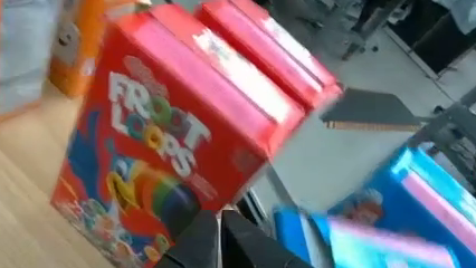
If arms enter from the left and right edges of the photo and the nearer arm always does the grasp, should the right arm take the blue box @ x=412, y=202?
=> Yes.
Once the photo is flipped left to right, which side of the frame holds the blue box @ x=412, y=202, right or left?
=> Left.
